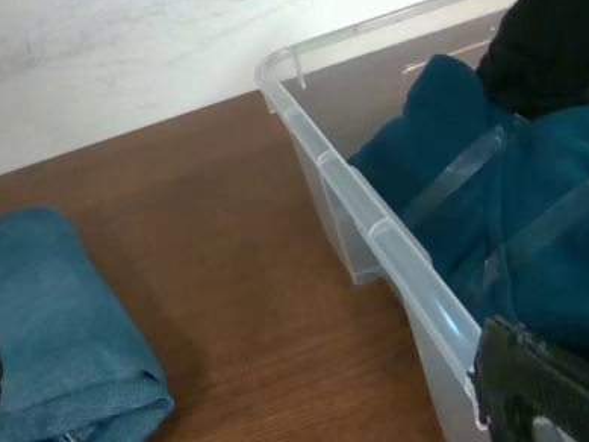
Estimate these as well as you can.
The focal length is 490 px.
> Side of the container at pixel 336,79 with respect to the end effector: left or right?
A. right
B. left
A
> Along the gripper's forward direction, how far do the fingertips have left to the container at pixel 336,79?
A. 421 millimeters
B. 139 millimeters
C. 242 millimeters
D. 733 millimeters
C
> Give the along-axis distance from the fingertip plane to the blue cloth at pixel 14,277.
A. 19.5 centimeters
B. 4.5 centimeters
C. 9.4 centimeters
A
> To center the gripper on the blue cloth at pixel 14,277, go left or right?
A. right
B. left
B
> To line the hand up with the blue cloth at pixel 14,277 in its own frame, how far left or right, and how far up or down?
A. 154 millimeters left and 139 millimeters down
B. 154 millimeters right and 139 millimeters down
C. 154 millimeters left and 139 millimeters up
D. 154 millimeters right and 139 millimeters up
A
